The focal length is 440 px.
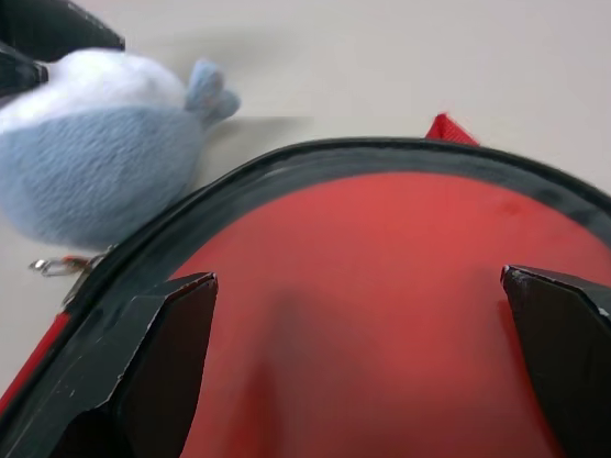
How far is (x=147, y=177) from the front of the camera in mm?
152

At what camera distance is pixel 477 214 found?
0.417ft

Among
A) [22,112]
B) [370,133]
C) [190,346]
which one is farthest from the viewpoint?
[370,133]

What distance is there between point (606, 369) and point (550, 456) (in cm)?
2.3

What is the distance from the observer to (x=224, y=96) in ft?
0.63

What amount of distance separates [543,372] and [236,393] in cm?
6.6

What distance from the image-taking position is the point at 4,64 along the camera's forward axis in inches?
5.15

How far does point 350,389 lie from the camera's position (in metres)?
0.10

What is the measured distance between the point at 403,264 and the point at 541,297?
38 mm

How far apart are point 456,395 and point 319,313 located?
0.04 m

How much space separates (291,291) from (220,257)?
0.092ft

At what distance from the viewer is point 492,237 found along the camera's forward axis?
12.1cm

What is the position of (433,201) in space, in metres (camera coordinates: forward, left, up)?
(0.135, -0.040, 0.008)

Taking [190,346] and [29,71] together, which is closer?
[190,346]

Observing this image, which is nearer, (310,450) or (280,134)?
(310,450)

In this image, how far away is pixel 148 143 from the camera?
5.85 inches

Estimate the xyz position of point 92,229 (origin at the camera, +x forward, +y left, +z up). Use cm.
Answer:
(14.9, 7.3, 0.0)

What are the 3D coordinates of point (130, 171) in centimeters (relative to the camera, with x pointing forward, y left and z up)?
(14.7, 5.9, 1.9)

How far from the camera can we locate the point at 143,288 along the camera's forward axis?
0.412ft

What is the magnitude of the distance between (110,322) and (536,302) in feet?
0.35

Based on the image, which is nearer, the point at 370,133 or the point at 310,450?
the point at 310,450

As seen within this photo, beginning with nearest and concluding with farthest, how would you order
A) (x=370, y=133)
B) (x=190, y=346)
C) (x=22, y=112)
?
(x=190, y=346), (x=22, y=112), (x=370, y=133)

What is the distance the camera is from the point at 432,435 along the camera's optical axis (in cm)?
8.8
